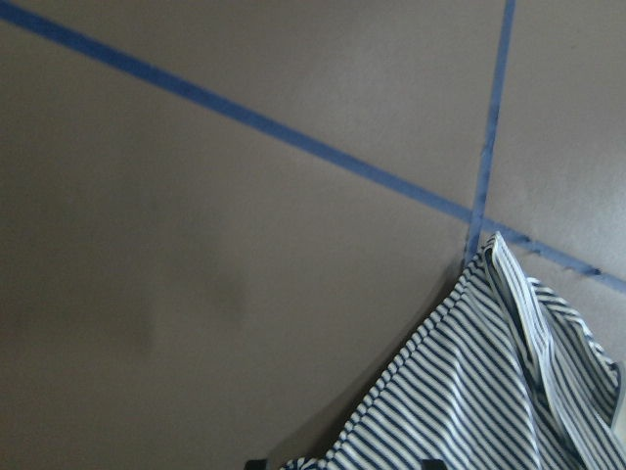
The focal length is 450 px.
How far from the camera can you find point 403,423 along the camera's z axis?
10.35 inches

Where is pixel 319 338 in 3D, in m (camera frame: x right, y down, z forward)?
(0.003, 0.056, 0.256)

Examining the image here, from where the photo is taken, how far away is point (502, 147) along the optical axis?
0.327 meters

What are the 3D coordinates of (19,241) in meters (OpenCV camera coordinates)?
(-0.132, 0.002, 0.203)

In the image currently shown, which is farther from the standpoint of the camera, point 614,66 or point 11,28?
point 614,66

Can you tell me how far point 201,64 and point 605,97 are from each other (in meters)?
0.345

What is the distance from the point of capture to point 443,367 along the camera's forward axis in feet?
0.910

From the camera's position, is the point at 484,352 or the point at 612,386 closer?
the point at 484,352

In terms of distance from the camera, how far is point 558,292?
33.0cm

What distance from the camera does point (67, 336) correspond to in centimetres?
20.6

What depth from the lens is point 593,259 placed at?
13.97 inches

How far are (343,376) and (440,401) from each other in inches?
2.52

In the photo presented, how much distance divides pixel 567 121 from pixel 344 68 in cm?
20.4

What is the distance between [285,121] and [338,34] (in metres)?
0.070

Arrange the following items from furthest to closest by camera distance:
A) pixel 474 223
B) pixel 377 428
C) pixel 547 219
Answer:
pixel 547 219
pixel 474 223
pixel 377 428

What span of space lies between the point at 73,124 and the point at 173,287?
0.091 metres

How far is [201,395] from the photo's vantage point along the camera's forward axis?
0.744 ft

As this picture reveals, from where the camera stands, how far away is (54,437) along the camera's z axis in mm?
199

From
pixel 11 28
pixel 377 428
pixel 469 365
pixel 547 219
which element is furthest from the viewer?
pixel 547 219

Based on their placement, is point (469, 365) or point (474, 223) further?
point (474, 223)

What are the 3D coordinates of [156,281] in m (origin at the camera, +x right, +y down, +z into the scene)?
(-0.077, 0.021, 0.223)

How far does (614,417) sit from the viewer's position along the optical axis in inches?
12.81

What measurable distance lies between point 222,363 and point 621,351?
31.2 cm
